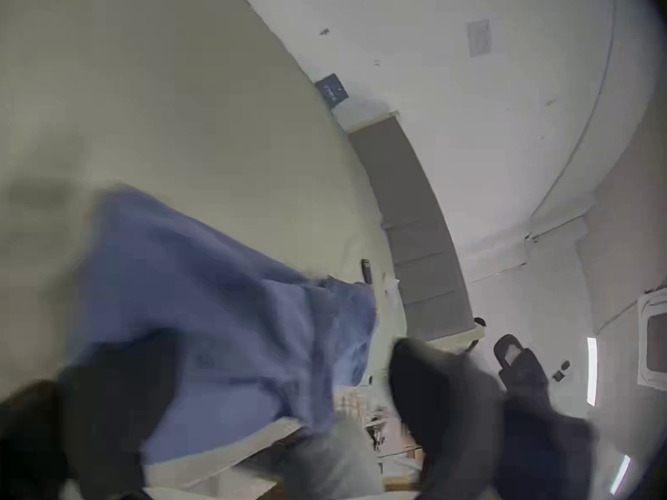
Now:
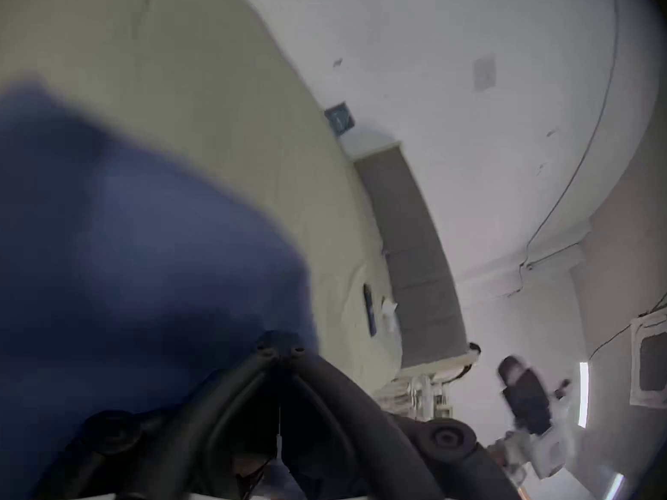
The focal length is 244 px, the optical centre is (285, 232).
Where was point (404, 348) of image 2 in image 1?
[408, 324]
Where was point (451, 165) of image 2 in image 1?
[450, 136]
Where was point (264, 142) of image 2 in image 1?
[240, 121]
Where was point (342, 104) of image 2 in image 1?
[333, 76]
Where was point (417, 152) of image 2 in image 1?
[414, 123]
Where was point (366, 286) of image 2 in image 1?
[364, 261]
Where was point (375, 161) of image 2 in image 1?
[370, 132]
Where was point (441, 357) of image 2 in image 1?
[446, 332]
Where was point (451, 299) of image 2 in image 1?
[453, 272]
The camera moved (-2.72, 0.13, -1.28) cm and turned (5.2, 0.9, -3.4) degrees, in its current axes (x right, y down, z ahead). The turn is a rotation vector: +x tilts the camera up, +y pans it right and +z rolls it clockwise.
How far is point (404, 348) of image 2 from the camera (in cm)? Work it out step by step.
Same point in image 1: (408, 324)
Lens distortion: too large to triangulate
Depth by eye ≈ 79.1 cm
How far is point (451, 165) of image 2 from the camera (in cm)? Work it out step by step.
Same point in image 1: (450, 136)
Lens distortion: too large to triangulate
Depth by eye ≈ 148.0 cm
